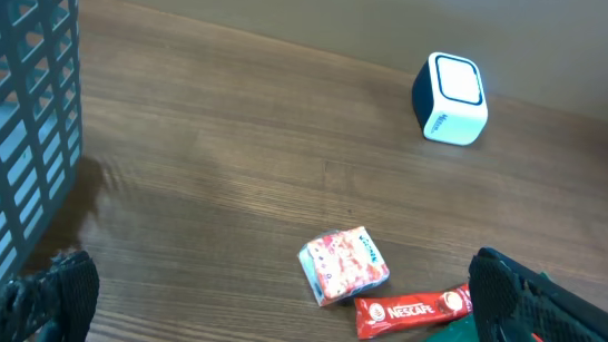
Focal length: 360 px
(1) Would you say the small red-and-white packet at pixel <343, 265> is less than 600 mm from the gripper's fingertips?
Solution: Yes
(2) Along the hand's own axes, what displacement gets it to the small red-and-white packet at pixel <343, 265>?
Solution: Right 54 mm; down 174 mm; forward 176 mm
